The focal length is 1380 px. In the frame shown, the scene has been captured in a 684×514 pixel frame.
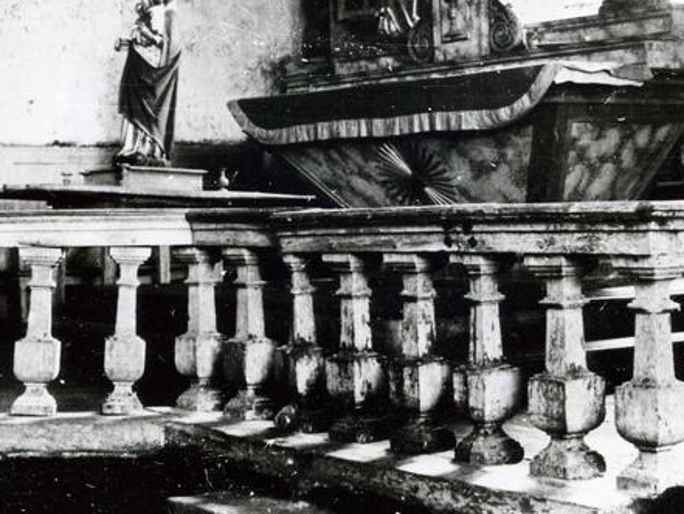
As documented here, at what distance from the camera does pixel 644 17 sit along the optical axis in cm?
972

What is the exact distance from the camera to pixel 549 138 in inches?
288

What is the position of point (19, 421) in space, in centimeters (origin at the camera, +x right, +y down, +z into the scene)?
(-128, 65, 548)

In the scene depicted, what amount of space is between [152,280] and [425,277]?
20.7ft

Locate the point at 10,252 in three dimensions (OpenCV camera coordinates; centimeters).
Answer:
(-253, -4, 1048)

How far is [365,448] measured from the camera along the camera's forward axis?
4.64 m

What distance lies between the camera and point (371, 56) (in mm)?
11723

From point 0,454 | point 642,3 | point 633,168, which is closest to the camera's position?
point 0,454

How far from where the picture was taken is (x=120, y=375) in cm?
560

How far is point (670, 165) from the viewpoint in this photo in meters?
9.82

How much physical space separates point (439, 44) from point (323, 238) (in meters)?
5.94

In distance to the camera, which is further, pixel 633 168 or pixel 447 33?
pixel 447 33

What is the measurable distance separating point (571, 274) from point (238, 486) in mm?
1749

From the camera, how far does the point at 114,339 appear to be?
5.57m

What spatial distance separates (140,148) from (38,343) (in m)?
5.06

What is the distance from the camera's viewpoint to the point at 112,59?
11.4m

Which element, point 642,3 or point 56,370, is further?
point 642,3

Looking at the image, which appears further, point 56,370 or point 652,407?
point 56,370

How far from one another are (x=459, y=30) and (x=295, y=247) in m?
5.59

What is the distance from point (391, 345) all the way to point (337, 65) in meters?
6.77

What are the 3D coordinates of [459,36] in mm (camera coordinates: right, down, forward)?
(875, -1635, 10236)

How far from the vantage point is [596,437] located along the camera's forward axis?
191 inches

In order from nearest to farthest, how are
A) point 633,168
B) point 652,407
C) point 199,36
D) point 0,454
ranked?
point 652,407 → point 0,454 → point 633,168 → point 199,36
